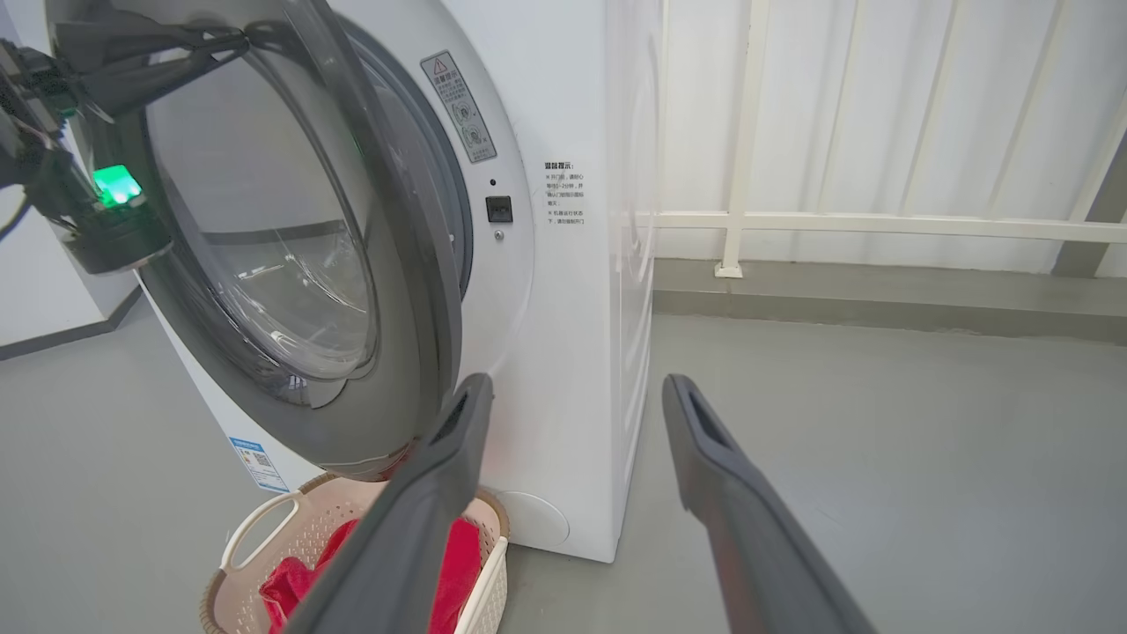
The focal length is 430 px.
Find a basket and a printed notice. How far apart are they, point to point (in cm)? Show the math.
Basket: at (335, 498), depth ≈ 54.4 cm
Printed notice: at (565, 195), depth ≈ 32.2 cm
Gap across the image ≈ 43.6 cm
Depth gap = 54.4 - 32.2 = 22.2 cm
Total distance = √(gap across the image² + depth gap²) = √(43.6² + 22.2²) = 48.9 cm
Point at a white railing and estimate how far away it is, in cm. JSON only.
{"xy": [855, 223], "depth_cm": 101.5}
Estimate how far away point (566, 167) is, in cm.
31.3
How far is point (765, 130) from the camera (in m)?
1.029
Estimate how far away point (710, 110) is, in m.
1.026
